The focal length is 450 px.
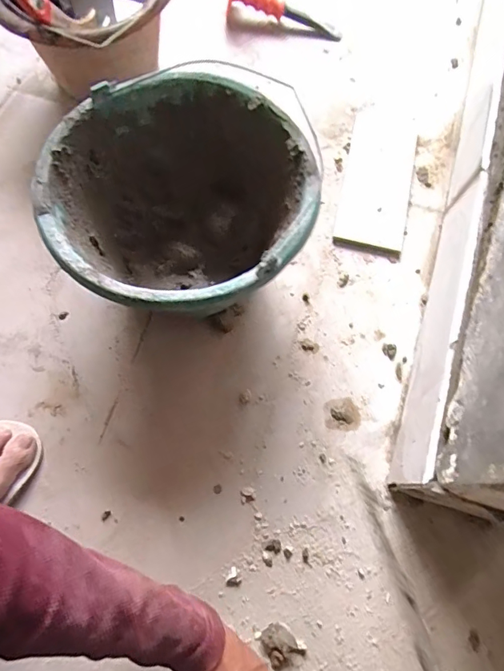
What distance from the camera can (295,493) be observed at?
0.52 metres

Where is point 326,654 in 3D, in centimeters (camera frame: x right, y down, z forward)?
(7.7, 33.2, 46.6)

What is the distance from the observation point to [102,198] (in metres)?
0.51

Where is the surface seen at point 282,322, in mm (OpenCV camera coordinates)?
(40, -17, 583)

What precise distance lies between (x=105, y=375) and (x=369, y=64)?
652mm

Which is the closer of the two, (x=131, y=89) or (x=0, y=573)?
(x=0, y=573)

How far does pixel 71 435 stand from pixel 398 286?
1.498 feet

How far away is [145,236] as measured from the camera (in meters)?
0.57

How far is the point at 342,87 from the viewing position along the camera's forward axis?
0.72 m

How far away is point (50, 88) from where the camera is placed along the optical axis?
2.194ft

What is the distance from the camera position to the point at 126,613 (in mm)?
306

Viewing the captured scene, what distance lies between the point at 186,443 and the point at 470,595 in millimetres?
353

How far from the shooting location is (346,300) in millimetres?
598

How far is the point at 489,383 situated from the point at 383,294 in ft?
0.86

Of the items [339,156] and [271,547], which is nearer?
[271,547]

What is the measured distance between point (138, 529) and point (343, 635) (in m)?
0.24

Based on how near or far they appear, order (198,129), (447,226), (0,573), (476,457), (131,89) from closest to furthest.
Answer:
(0,573), (476,457), (131,89), (198,129), (447,226)

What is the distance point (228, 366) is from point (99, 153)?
28.1cm

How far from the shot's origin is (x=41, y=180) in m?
0.43

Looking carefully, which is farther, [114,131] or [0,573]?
[114,131]

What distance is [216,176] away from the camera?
0.56 metres

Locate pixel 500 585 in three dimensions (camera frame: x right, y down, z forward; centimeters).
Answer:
(27.3, 27.5, 49.2)

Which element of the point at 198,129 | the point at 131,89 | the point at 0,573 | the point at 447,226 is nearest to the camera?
the point at 0,573
